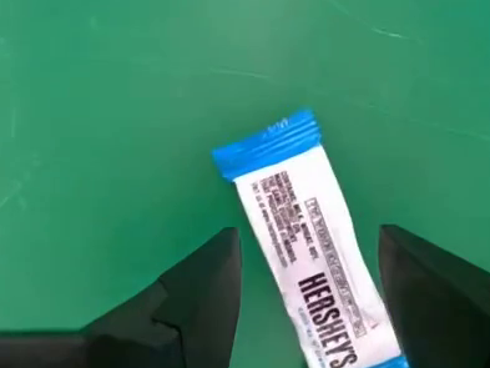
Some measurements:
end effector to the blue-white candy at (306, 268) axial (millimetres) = 15
